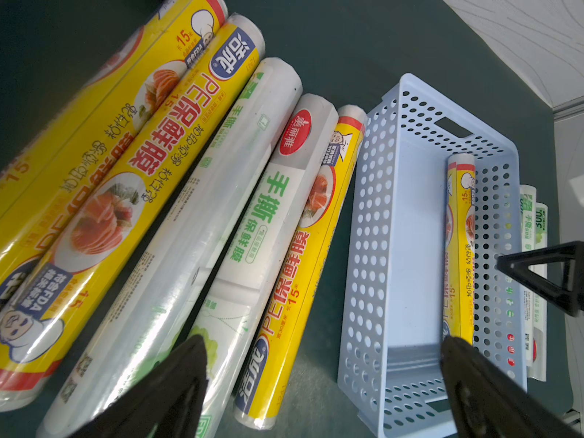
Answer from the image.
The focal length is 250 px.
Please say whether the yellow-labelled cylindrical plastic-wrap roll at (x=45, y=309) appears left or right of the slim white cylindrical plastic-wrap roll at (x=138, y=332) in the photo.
Left
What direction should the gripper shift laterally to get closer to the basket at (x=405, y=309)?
Right
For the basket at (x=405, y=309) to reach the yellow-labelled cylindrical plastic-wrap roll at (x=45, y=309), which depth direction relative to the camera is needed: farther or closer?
Closer
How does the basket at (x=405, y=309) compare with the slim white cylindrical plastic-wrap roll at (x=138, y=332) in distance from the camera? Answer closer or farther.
Farther
